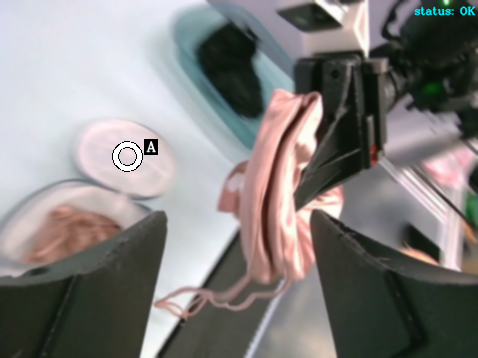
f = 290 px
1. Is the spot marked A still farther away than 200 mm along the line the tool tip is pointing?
Yes.
